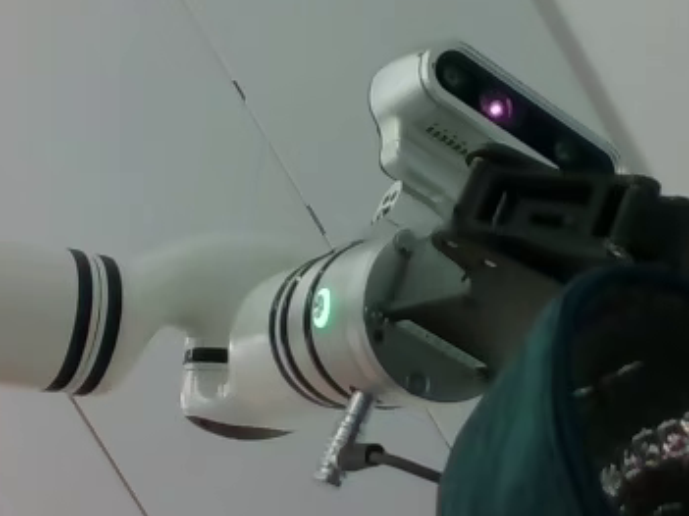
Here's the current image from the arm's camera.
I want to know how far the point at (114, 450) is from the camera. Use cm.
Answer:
approximately 142 centimeters
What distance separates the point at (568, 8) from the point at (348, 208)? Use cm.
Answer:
approximately 34 centimeters
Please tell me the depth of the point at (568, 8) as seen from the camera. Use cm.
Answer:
approximately 126 centimeters
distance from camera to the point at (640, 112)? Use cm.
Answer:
approximately 122 centimeters
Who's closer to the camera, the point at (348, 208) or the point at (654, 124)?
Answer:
the point at (654, 124)
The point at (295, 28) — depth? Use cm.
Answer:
approximately 139 centimeters
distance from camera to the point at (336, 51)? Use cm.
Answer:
approximately 139 centimeters
